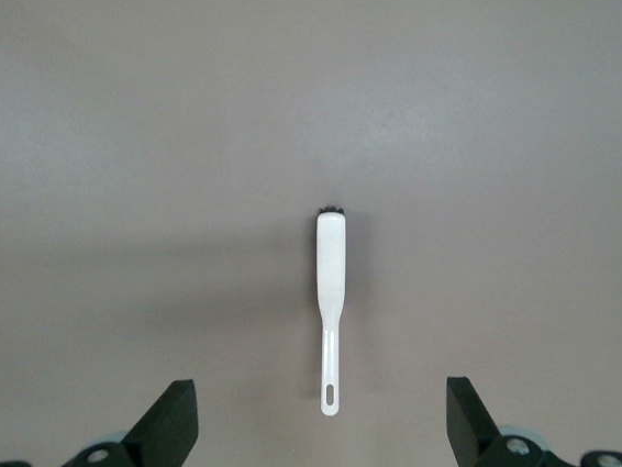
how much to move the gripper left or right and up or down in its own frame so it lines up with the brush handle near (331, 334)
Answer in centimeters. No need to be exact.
left 1, then down 13
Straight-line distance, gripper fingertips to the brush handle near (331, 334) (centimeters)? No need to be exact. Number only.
44
